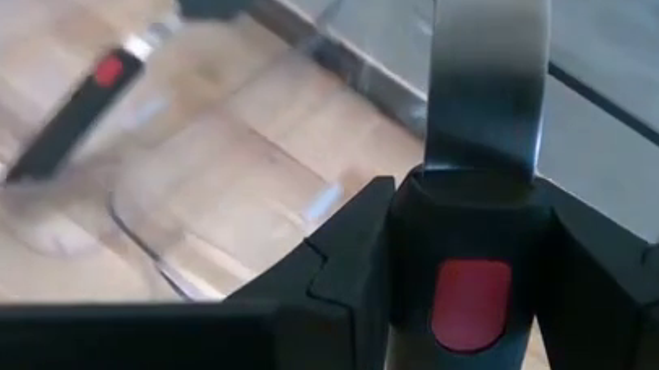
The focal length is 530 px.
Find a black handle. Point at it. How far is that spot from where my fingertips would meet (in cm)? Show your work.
Where the fingertips would meet: at (461, 199), depth ≈ 10.9 cm
Black handle: at (119, 68), depth ≈ 34.0 cm
Ahead = object depth - fingertip depth = 34.0 - 10.9 = 23.1 cm
Right of the fingertips ≈ -19.8 cm
Down from the fingertips ≈ -4.4 cm
Straight-line distance = sqrt(ahead^2 + right^2 + down^2) = sqrt(23.1^2 + (-19.8)^2 + (-4.4)^2) = 30.7 cm
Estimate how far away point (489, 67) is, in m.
0.08
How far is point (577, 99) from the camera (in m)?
1.99
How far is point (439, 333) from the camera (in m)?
0.08
